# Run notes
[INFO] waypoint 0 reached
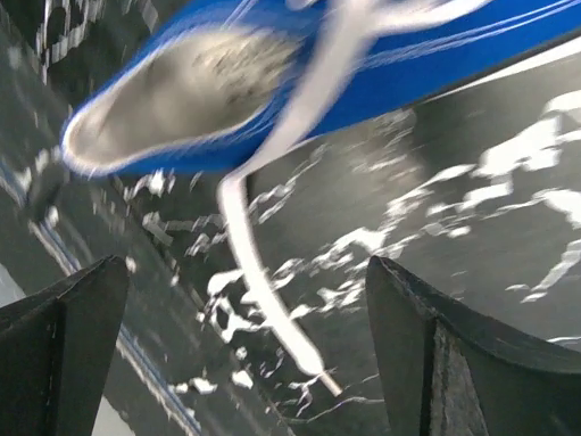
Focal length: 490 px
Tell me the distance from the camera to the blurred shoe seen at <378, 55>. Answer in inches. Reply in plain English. Estimated at 5.6 inches.
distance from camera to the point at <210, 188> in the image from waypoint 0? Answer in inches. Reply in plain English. The depth is 9.7 inches.
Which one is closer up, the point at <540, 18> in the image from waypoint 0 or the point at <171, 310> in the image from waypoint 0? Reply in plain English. The point at <540, 18> in the image from waypoint 0, I think.
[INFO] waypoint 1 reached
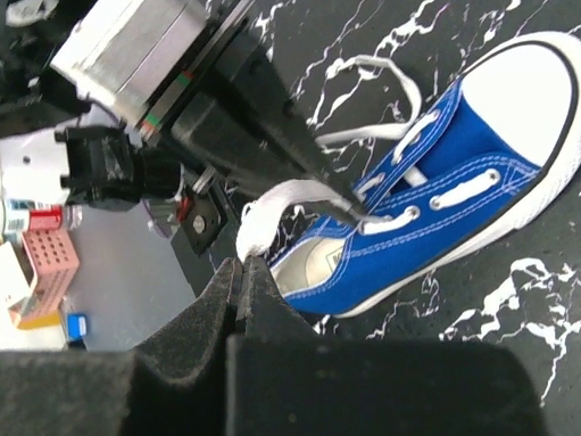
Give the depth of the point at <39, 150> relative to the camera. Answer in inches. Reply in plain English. About 18.1 inches.
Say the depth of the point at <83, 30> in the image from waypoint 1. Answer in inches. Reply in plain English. Maybe 6.2 inches.
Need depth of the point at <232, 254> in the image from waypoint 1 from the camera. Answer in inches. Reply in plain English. I'd estimate 20.9 inches.
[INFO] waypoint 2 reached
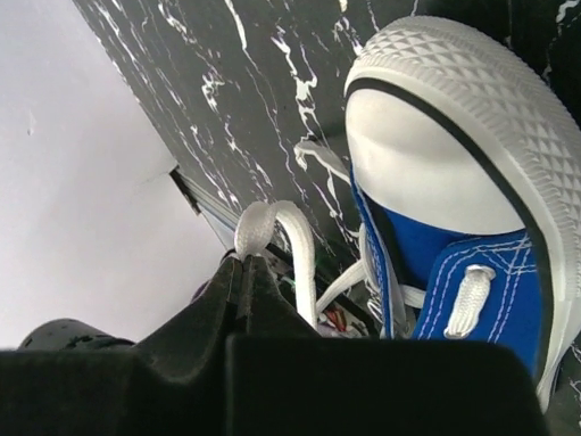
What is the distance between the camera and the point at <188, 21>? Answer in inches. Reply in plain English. It's about 12.4 inches away.
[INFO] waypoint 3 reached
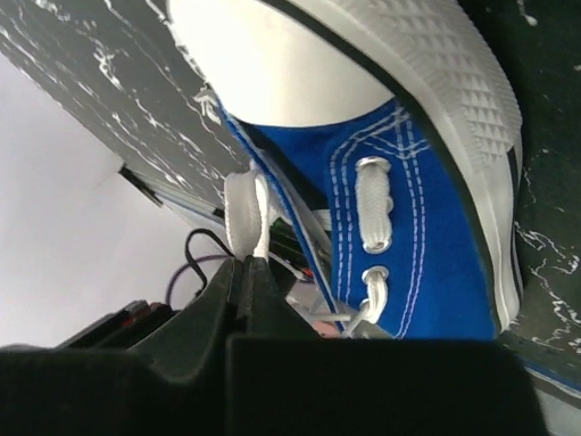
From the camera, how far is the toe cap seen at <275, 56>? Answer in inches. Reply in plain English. The depth is 4.7 inches.
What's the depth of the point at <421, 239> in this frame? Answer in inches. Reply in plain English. Looks like 6.5 inches.
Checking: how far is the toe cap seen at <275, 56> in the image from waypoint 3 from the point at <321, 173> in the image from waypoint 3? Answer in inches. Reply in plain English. Best guess: 1.8 inches.
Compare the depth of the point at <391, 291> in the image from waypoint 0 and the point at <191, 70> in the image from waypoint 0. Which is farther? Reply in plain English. That's the point at <191, 70> in the image from waypoint 0.
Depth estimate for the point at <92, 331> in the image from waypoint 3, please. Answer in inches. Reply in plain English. 8.5 inches.
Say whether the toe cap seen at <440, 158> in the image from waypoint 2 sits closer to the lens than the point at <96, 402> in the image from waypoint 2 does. no
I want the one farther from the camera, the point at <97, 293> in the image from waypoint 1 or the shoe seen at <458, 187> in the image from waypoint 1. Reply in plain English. The point at <97, 293> in the image from waypoint 1 is further away.
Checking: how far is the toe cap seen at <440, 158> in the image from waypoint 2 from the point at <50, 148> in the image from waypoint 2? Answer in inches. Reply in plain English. Around 23.1 inches.
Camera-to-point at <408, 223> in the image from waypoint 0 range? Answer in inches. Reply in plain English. Looks like 8.7 inches.
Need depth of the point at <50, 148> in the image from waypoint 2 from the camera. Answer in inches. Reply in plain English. Roughly 24.0 inches from the viewpoint.
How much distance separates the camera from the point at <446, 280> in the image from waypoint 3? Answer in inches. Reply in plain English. I'd say 7.4 inches.
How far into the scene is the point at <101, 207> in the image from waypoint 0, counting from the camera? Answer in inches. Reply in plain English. It's 10.8 inches away.
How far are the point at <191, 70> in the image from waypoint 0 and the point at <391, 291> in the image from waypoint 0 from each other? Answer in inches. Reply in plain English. The distance is about 3.6 inches.
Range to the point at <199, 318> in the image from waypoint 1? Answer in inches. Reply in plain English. It's roughly 3.7 inches from the lens.
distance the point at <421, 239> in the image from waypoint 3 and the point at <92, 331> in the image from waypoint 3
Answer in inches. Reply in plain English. Around 5.8 inches, point to point.
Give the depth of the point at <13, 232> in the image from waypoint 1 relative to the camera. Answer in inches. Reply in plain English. The depth is 30.9 inches.
